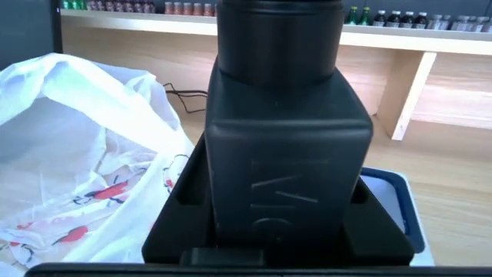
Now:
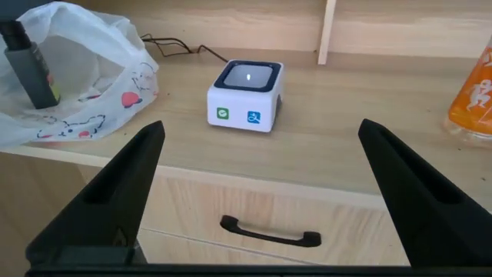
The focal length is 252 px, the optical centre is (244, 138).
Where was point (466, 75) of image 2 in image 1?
out of view
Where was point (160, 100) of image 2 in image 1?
hidden
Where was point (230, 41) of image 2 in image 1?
hidden
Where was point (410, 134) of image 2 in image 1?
out of view
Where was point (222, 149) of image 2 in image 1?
out of view
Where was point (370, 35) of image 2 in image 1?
[450, 103]
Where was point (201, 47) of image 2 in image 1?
hidden
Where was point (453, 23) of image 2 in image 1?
out of view
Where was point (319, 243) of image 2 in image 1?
out of view
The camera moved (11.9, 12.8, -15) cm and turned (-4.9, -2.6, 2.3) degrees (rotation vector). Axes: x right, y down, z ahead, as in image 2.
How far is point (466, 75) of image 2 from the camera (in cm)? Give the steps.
In image 1: out of view, so can't triangulate
Estimated depth ≈ 52.2 cm
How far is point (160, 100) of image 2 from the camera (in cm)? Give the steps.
In image 1: hidden, so can't triangulate
Estimated depth ≈ 46.1 cm
